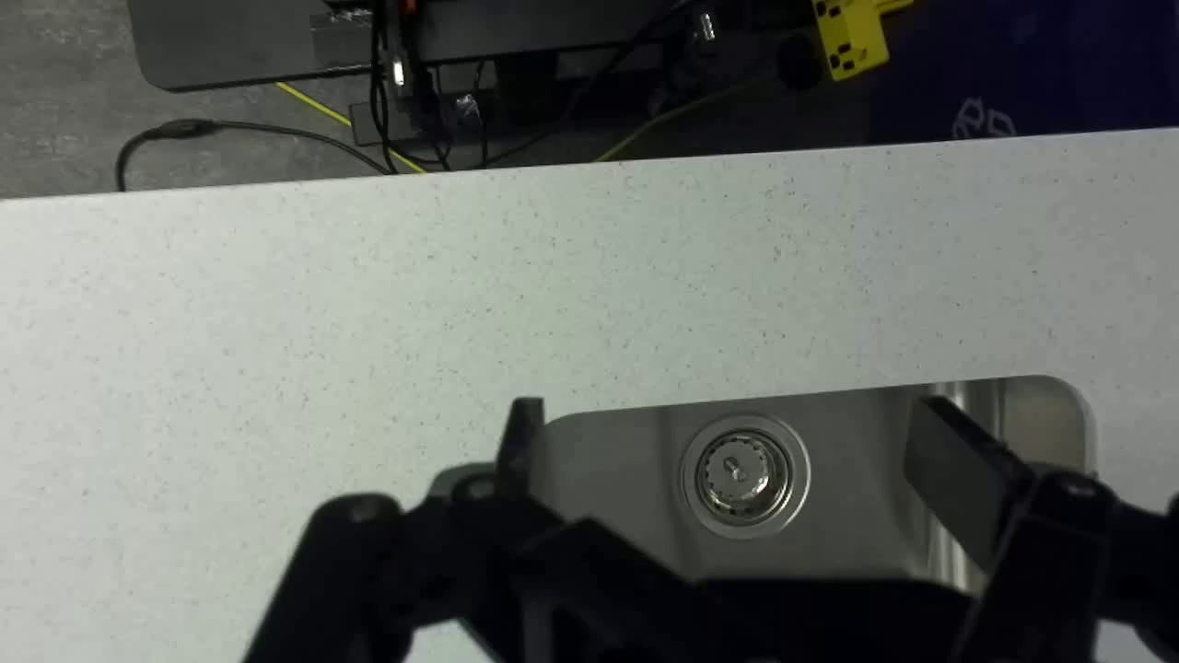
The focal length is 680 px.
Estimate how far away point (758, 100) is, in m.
1.381
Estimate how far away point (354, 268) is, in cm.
41.6
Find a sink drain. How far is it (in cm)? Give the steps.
Position in the image: (747, 463)
Edges: (682, 476), (809, 476)
Size in pixels = 809 - 682 = 127 px
Actual size ≈ 11.3 cm
Depth = focal length * actual size / size in pixels = 680 * 11.3 / 127 = 60.5 cm
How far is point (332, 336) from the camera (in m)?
0.419
